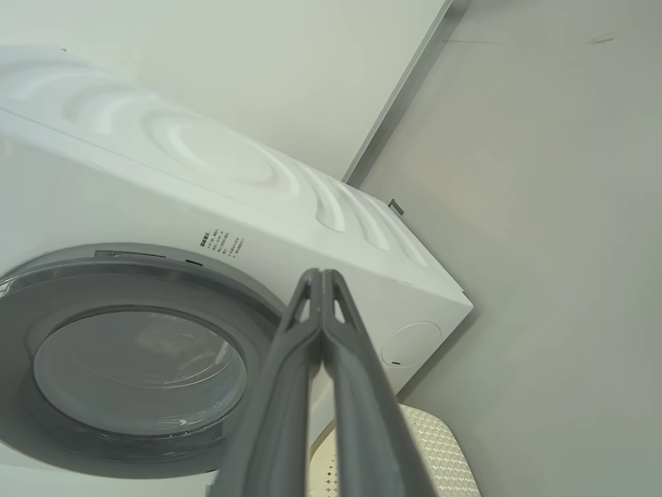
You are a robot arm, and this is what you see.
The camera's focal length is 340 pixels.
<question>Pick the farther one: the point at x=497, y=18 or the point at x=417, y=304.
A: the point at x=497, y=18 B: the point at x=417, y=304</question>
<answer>A</answer>
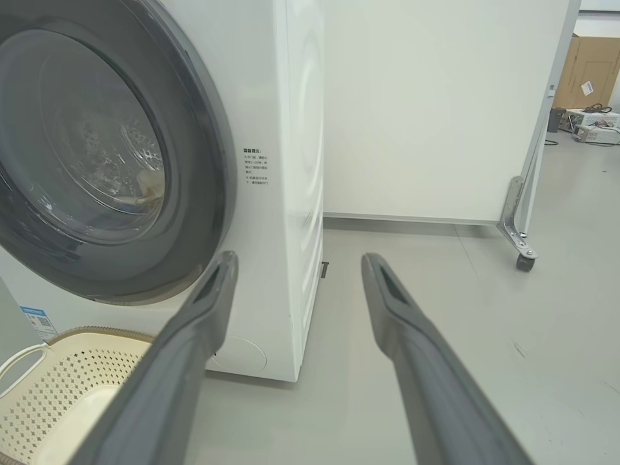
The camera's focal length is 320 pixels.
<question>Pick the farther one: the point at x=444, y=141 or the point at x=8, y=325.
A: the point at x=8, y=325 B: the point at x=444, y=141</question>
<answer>B</answer>
